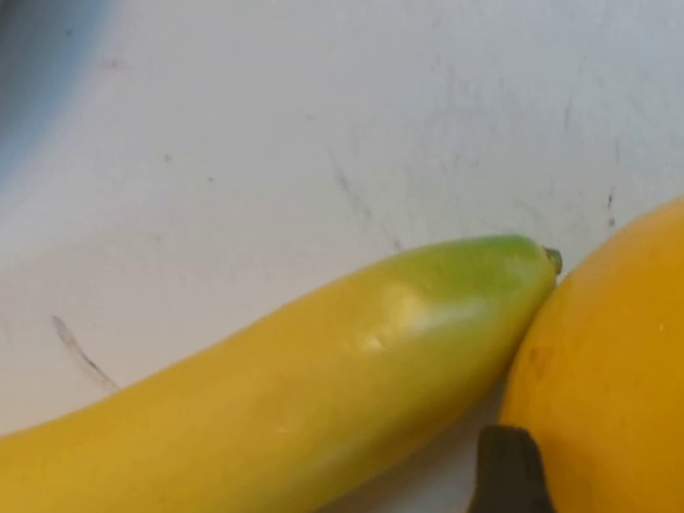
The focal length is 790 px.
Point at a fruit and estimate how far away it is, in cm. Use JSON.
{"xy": [141, 487], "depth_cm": 12.9}
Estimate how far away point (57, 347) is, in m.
0.167
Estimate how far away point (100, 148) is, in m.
0.161
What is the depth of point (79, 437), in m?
0.136
